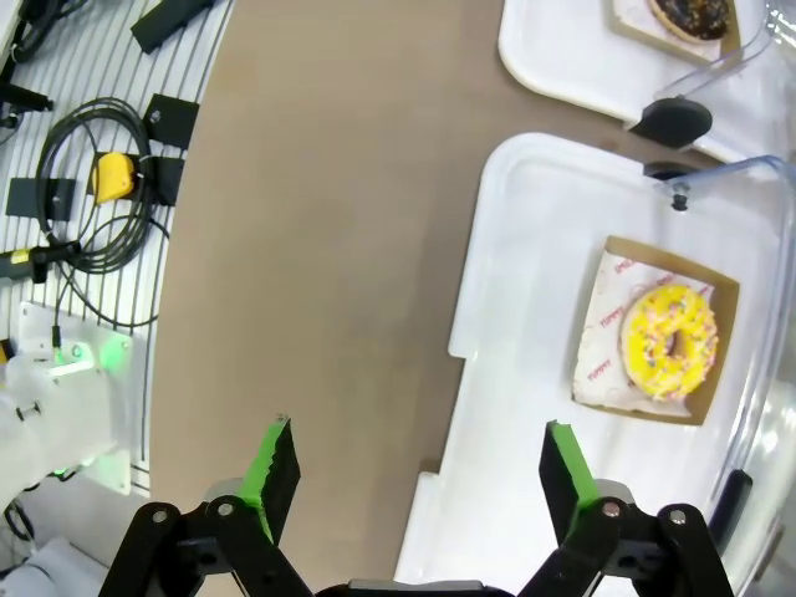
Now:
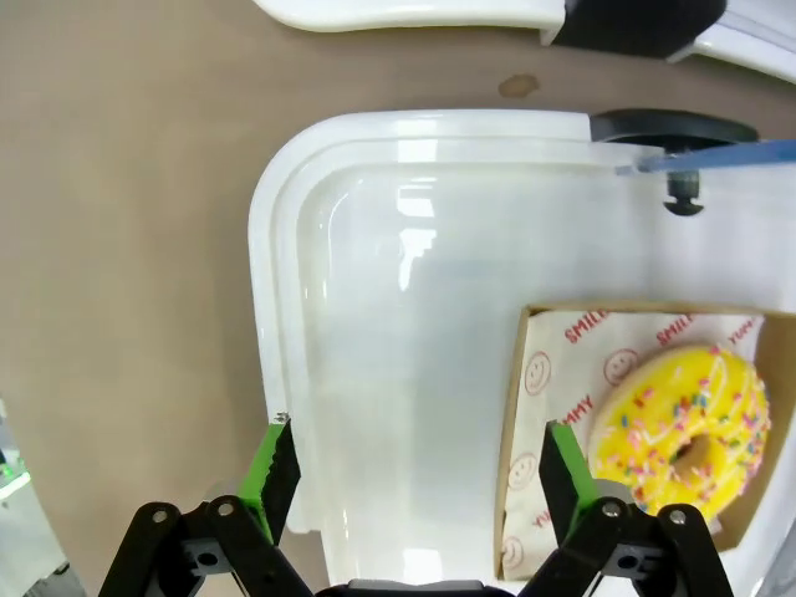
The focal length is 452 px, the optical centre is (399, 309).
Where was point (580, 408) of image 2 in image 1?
[616, 312]
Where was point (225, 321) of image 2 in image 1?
[435, 222]
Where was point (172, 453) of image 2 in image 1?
[354, 307]
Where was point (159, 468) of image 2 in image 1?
[336, 319]
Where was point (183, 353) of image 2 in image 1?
[397, 236]
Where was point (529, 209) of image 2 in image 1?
[607, 201]
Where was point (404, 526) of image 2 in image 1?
[510, 374]
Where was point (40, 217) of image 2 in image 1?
[296, 124]
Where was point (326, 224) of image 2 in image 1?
[516, 182]
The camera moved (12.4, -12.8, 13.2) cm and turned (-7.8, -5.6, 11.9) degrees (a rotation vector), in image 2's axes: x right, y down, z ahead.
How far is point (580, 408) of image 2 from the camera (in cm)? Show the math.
Same point in image 1: (616, 312)
Lens distortion: too large to triangulate
Estimated depth ≈ 18.6 cm
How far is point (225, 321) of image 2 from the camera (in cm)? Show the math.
Same point in image 1: (435, 222)
Lens distortion: too large to triangulate
Estimated depth ≈ 20.2 cm
